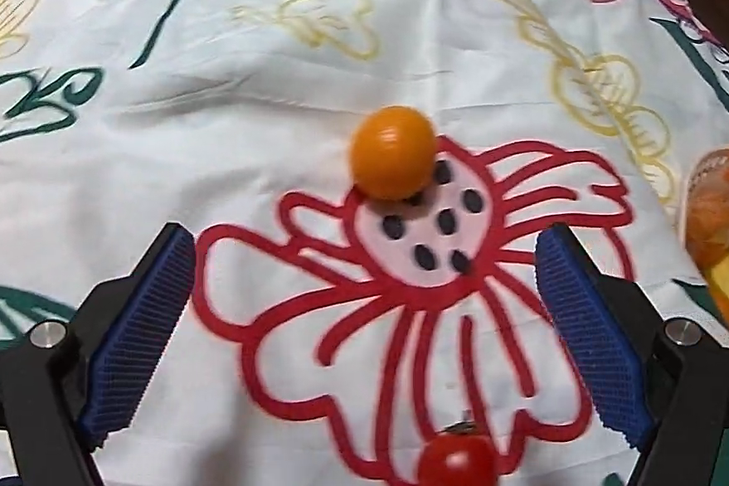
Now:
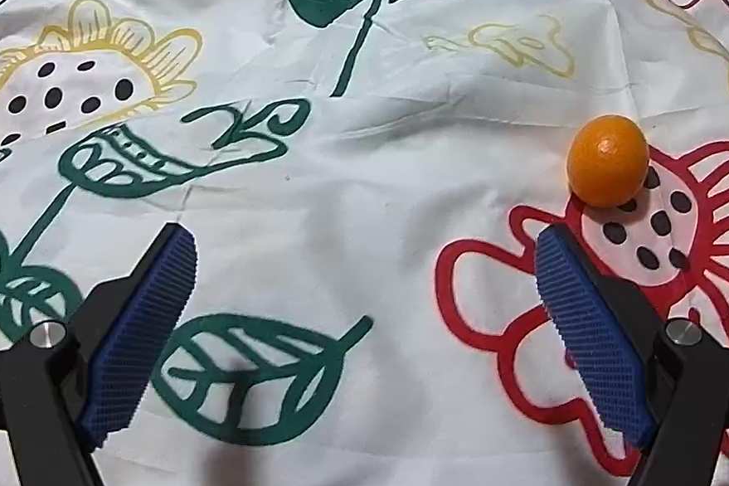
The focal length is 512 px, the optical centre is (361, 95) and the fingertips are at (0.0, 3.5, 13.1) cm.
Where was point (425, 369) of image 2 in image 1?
[166, 352]
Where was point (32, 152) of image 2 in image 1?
out of view
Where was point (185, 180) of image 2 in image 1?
out of view
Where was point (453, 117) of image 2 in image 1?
[237, 96]
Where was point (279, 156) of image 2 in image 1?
[65, 127]
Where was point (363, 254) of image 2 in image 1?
[122, 232]
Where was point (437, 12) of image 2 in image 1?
out of view
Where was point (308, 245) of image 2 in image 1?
[69, 221]
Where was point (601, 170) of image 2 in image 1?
[381, 162]
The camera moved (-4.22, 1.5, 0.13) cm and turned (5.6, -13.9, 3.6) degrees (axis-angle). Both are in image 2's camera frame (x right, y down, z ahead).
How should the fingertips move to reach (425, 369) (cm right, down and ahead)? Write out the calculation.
Match in image 1: (166, 352)
Lens distortion: too large to triangulate
Depth ~ 14.1 cm
Right of the camera ~ 2.0 cm
Down from the camera ~ 8.5 cm
From the fingertips = (right, down, depth) - fingertips = (2.0, 8.5, 14.1) - (0.0, 3.5, 13.1) = (2.0, 5.0, 1.0) cm
If I closed now, would that point be between the fingertips? no
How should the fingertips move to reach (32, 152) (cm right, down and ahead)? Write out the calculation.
Match in image 1: out of view, so can't triangulate
Depth ~ 20.2 cm
Right of the camera ~ -15.3 cm
Down from the camera ~ 2.7 cm
From the fingertips = (right, down, depth) - fingertips = (-15.3, 2.7, 20.2) - (0.0, 3.5, 13.1) = (-15.3, -0.8, 7.1) cm
If I closed now, would that point be between the fingertips? no
